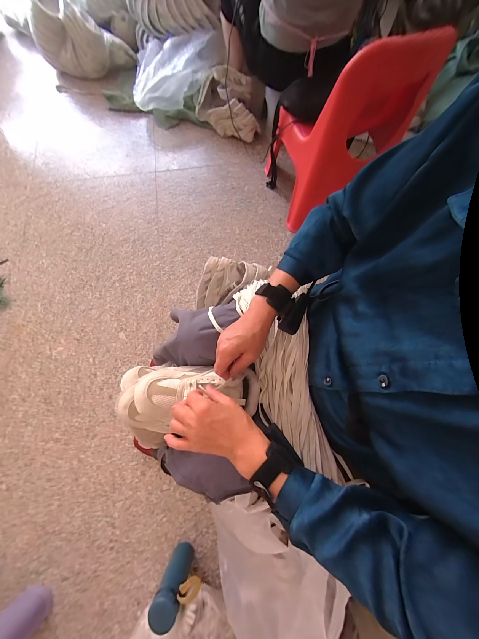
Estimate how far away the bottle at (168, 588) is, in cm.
63.0
